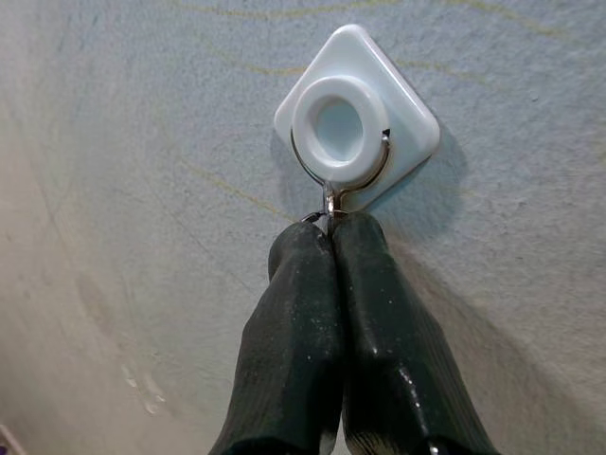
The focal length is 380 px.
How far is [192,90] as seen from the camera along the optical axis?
14.3 centimetres

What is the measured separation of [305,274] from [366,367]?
0.020 m

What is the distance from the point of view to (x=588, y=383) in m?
0.093

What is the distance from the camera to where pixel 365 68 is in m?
0.095

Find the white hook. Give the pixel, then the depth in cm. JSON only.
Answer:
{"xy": [356, 118], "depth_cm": 9.9}

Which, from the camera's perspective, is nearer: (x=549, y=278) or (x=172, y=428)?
(x=549, y=278)

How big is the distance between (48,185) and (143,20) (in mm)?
154

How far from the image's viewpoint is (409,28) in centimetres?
9.0

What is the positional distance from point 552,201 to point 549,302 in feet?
0.084

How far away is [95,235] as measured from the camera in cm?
23.2

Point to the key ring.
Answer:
(331, 189)

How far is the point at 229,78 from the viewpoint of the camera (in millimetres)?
130

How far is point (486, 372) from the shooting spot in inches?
4.22

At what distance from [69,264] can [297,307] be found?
0.884 ft

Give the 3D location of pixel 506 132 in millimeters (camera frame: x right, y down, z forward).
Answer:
(46, -20, 85)

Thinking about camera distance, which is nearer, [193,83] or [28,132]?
[193,83]

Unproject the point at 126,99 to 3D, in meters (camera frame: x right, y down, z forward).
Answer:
(-0.077, -0.055, 0.168)

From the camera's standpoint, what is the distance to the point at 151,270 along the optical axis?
0.669 ft

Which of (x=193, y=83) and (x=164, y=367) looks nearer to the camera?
(x=193, y=83)
